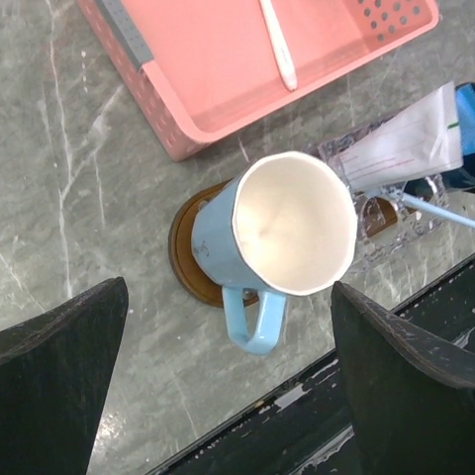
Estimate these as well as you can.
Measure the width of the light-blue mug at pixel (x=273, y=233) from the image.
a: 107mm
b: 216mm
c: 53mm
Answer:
a
